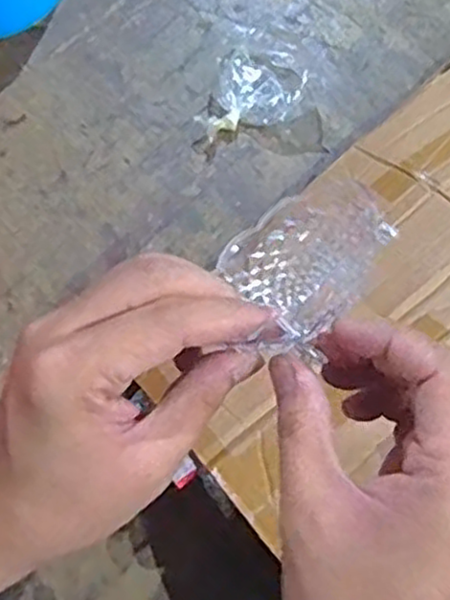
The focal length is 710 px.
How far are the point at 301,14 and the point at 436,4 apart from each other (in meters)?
0.217

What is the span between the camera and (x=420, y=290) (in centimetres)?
76.6

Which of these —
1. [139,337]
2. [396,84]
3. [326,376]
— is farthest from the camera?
[396,84]

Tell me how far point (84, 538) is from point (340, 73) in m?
0.865

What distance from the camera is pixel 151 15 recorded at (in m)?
1.066

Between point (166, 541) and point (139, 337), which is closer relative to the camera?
point (139, 337)

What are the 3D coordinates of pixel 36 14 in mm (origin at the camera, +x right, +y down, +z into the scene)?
(-289, -438, 1056)

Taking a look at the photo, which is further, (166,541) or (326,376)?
(166,541)

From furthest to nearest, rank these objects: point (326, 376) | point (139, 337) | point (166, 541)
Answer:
point (166, 541) > point (326, 376) > point (139, 337)

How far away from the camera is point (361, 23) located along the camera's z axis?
1.047 m

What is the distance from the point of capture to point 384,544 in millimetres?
253

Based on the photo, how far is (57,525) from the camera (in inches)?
11.19

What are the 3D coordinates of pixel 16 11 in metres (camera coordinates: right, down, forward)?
(-0.311, -0.431, 1.031)

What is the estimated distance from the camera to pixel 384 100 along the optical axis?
1005 millimetres

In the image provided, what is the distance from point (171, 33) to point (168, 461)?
0.901 meters

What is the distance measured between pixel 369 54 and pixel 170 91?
1.003 ft

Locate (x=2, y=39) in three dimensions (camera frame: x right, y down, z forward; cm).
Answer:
(-34.0, -39.9, 106.3)

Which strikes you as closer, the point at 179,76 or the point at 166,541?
the point at 166,541

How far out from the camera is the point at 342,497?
0.265m

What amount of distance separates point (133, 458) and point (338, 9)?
3.126 ft

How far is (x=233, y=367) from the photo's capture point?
301mm

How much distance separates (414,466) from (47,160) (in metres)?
0.848

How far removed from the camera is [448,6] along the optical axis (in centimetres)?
105.0
